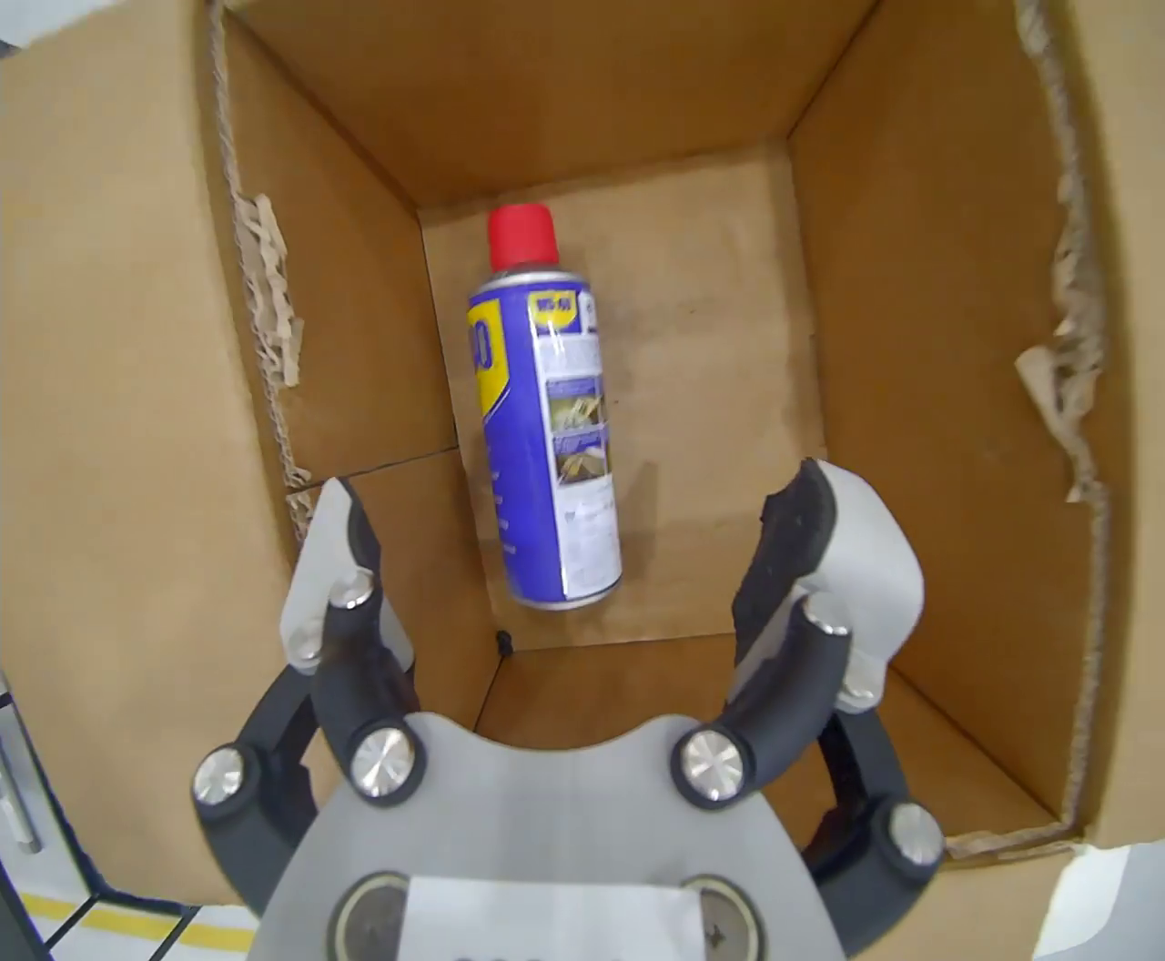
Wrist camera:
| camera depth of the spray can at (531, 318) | 0.19 m |
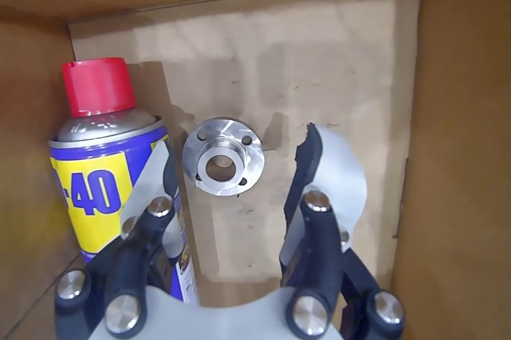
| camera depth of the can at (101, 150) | 0.12 m |
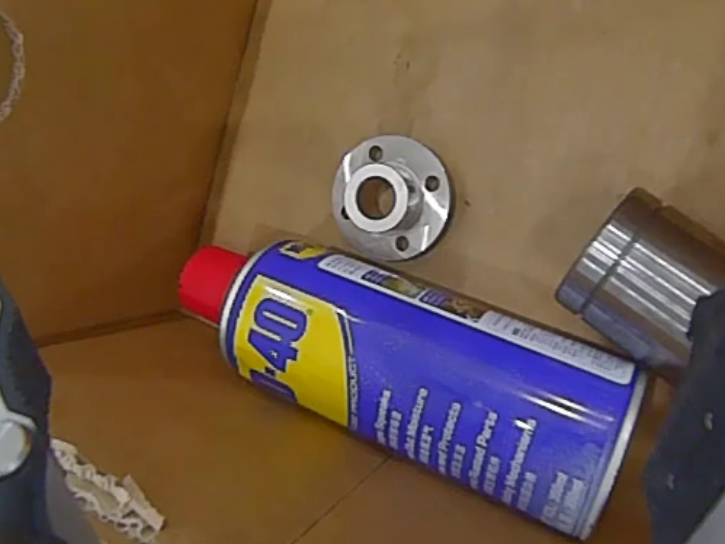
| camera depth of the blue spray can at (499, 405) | 0.24 m |
